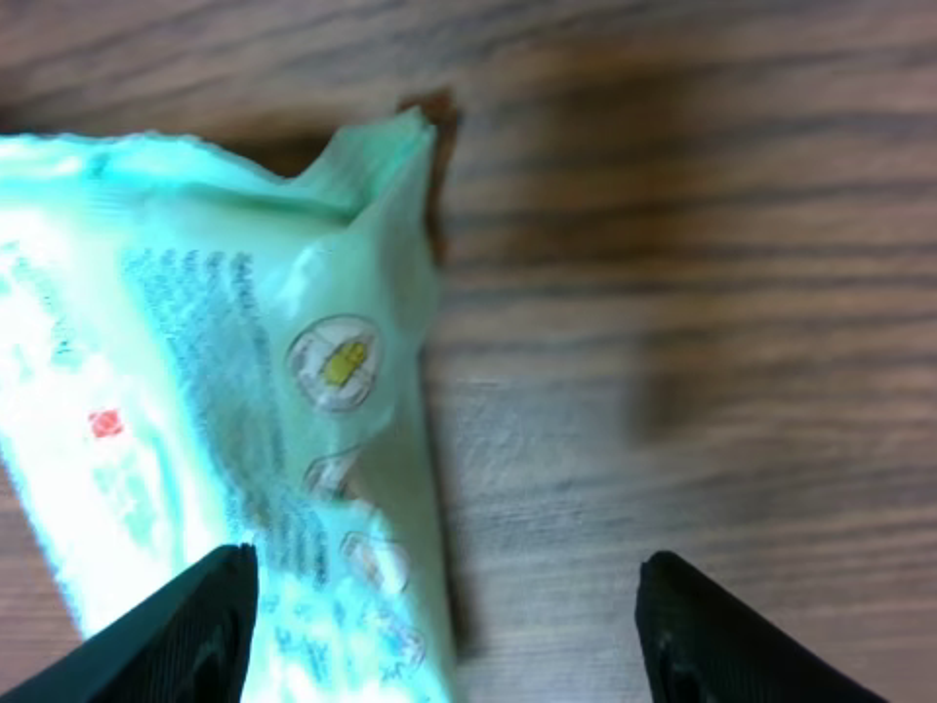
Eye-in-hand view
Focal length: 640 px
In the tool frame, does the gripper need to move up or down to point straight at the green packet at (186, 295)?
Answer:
up
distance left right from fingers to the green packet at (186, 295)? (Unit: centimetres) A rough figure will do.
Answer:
4 cm to the left
